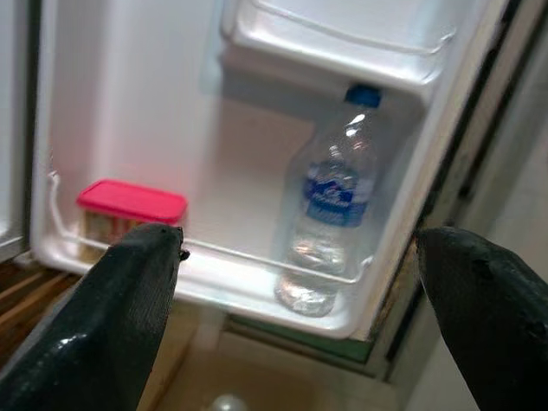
- the spot at pixel 371,353 observed depth: 111.4 cm.
- the container at pixel 130,210 depth (from camera): 29.1 cm.
- distance the bottle at pixel 332,214 to the container at pixel 130,210: 17.0 cm.
- Distance (the spot at pixel 376,304, the spot at pixel 321,168): 13.8 cm.
- the spot at pixel 376,304 depth value: 32.1 cm.
- real distance the spot at pixel 212,35 to the spot at pixel 227,78: 3.8 cm.
- spatial distance the spot at pixel 215,174 to the spot at pixel 371,353: 99.5 cm.
- the bottle at pixel 332,214 depth (from camera): 29.6 cm.
